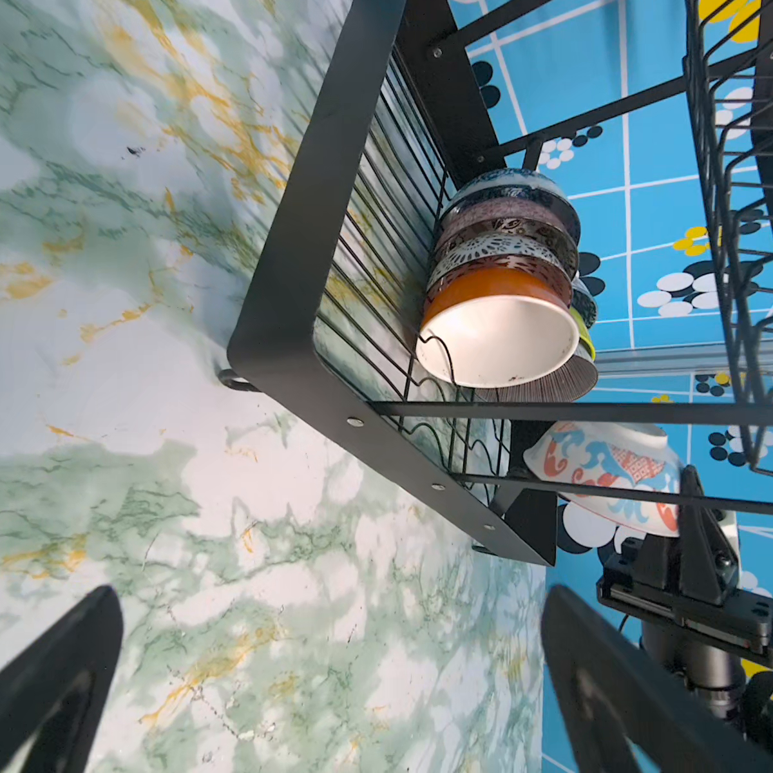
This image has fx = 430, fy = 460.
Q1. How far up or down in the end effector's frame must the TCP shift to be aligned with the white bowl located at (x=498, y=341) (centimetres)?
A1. It's 6.4 cm down.

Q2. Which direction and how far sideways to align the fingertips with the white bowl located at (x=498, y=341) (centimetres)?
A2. Should be 15.1 cm to the right.

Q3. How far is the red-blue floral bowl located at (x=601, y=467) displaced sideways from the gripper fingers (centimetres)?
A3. From here, 20.1 cm to the right.

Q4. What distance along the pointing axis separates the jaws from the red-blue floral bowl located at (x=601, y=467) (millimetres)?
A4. 186 mm more.

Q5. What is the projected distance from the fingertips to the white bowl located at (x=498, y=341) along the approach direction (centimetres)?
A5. Roughly 28.0 cm.

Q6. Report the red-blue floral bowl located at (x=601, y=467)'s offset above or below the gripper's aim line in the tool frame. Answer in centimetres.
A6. You'd move 11.7 cm down.

